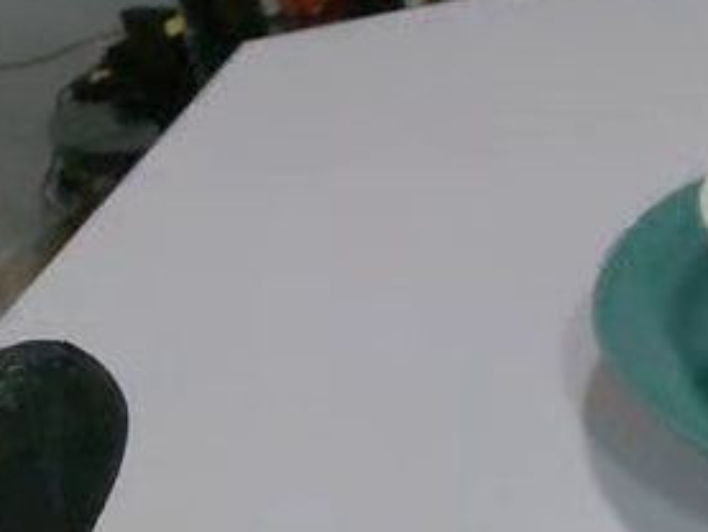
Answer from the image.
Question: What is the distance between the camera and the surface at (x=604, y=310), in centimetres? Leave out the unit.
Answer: 35.4

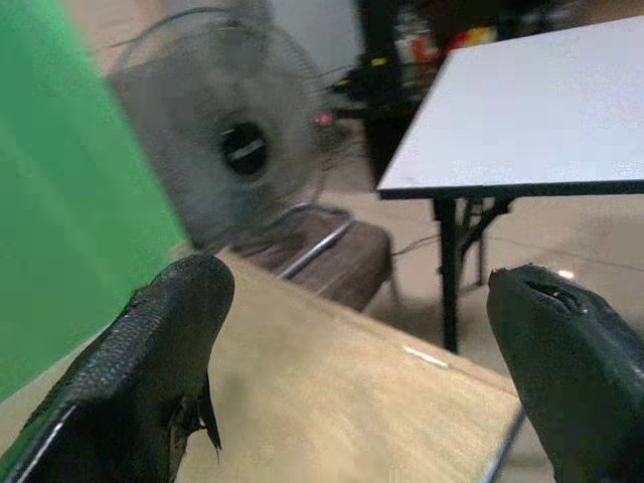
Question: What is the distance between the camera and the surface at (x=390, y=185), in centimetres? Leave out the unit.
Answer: 48.9

